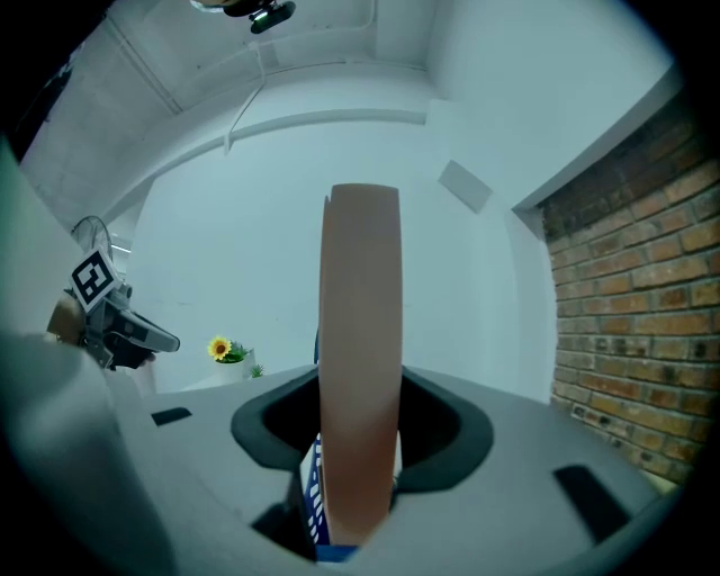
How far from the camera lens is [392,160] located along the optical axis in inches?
27.13

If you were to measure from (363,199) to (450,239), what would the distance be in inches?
26.19

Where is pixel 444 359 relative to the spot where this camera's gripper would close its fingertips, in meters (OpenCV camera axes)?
(0.312, 0.217, 0.451)

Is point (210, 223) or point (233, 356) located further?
point (210, 223)

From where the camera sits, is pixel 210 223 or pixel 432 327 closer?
pixel 432 327

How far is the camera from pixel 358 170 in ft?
2.235

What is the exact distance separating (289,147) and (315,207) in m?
0.452

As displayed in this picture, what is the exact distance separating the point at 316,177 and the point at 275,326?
2.176 ft

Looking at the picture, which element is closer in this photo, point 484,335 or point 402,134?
point 484,335

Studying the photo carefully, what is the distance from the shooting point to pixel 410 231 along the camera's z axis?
0.633 metres

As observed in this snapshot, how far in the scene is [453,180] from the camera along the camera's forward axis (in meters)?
0.597

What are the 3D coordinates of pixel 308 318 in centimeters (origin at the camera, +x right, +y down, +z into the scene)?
(-19.0, 12.0, 59.1)

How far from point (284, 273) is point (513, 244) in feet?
2.762

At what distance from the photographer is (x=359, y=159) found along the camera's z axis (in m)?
0.692

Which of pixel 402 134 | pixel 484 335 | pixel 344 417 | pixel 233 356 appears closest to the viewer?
pixel 344 417

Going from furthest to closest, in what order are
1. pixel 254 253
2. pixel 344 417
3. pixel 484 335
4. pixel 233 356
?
pixel 254 253
pixel 484 335
pixel 233 356
pixel 344 417

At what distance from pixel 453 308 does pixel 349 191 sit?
0.627 metres

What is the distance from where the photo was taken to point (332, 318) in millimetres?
78

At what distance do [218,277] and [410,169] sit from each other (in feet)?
3.254

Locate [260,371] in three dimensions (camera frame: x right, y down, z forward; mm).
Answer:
(-349, 298, 501)

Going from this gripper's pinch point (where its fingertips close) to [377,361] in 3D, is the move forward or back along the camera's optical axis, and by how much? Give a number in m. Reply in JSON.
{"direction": "back", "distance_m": 0.029}

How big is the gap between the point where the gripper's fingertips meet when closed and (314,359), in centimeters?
53.1

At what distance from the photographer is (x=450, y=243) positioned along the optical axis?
62.3cm

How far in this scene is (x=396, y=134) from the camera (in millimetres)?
721

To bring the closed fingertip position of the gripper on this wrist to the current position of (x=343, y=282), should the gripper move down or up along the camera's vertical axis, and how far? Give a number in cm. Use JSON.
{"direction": "up", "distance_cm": 5.4}

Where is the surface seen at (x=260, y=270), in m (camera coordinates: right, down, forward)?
(-0.405, -0.061, 0.622)

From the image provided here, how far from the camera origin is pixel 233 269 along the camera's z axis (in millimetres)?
625
